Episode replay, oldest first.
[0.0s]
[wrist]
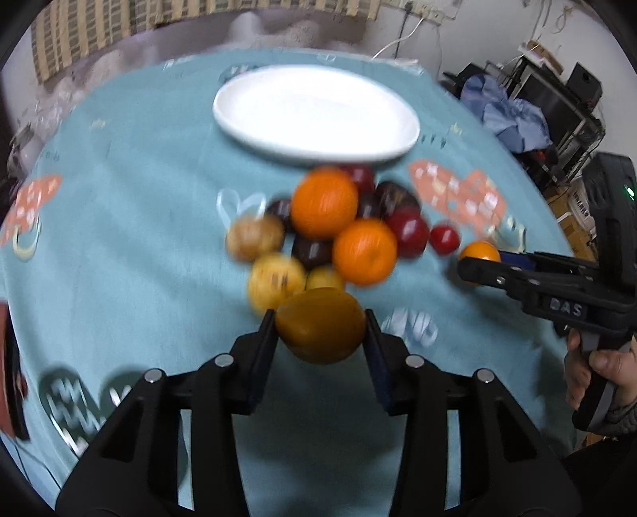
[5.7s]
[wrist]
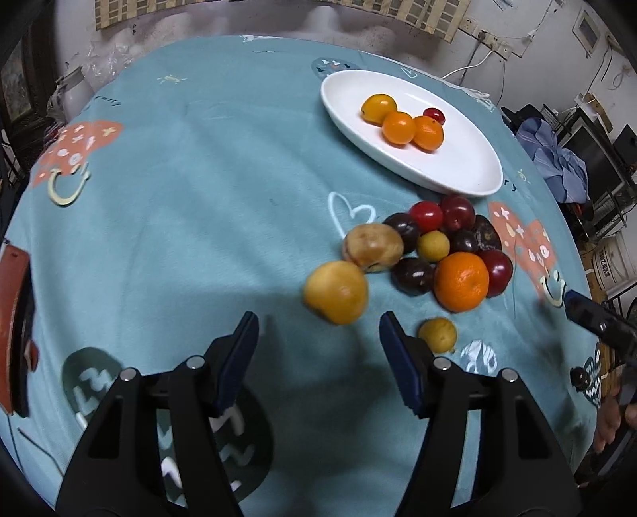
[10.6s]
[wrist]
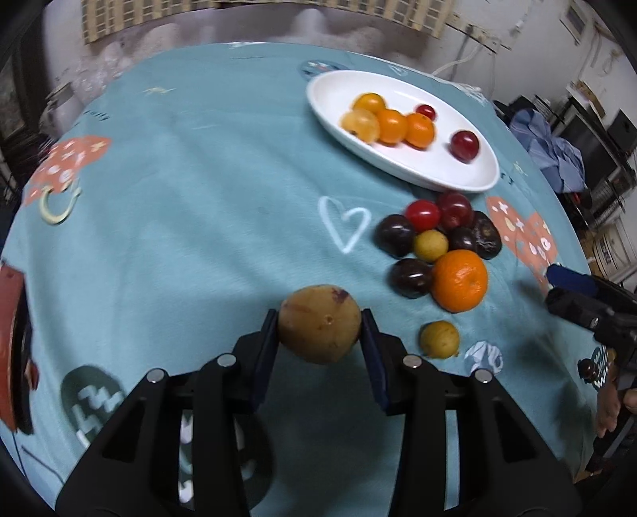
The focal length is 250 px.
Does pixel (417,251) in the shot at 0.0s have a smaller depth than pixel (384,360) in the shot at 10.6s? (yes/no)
No.

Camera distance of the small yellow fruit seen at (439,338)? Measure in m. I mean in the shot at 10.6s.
0.133

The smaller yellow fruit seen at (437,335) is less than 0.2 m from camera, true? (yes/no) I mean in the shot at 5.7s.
Yes.

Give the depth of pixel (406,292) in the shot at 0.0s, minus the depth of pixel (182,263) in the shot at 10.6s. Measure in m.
0.037

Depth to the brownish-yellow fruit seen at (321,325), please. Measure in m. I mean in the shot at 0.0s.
0.102

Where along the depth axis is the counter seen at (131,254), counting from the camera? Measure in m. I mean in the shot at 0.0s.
0.160

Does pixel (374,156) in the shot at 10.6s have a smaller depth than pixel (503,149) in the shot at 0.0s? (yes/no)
Yes.

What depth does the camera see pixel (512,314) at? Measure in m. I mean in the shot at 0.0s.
0.184

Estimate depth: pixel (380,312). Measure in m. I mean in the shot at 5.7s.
0.160

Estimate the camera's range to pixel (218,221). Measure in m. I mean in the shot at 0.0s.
0.189

